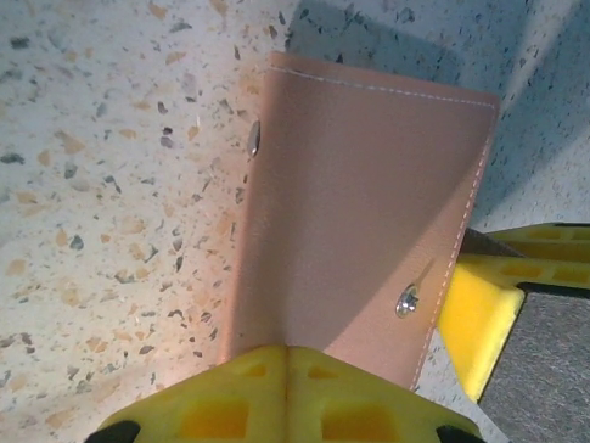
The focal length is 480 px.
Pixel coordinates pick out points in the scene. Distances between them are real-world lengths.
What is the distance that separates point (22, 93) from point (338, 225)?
0.195 feet

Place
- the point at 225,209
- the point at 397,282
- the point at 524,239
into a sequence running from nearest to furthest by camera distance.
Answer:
the point at 225,209
the point at 397,282
the point at 524,239

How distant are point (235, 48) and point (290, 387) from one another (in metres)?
0.058

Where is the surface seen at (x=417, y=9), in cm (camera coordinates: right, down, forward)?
(3.0, -5.2, 11.3)

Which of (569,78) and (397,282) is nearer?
(397,282)

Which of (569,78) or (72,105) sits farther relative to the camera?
(569,78)

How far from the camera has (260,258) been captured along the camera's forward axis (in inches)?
3.58

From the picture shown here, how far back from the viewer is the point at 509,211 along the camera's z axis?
0.199m

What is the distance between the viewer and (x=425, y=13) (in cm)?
11.6

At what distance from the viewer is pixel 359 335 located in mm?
113

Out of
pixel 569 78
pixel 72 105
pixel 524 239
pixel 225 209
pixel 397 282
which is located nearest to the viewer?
pixel 72 105

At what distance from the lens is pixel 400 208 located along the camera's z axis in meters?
0.106

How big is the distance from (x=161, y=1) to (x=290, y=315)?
0.204 feet

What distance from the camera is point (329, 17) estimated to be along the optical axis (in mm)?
95

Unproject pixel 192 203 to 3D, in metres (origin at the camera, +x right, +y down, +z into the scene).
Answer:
(-0.019, -0.003, 0.089)

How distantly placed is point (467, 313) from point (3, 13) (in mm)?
123

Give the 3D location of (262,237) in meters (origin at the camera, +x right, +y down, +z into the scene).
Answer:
(-0.006, 0.003, 0.090)

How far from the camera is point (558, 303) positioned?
0.110 meters

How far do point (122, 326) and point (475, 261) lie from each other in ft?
0.321

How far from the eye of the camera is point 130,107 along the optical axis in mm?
74

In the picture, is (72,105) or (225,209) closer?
(72,105)

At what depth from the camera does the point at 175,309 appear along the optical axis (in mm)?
95

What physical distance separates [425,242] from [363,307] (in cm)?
2.4
